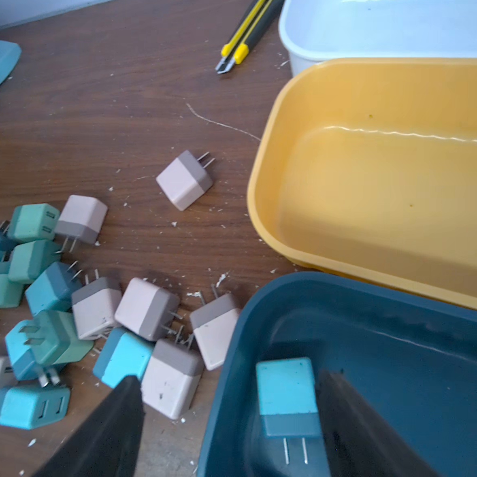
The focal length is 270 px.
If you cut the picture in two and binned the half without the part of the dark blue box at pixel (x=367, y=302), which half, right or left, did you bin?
Left.
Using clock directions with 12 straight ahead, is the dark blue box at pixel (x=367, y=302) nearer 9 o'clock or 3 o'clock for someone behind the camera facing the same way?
3 o'clock.
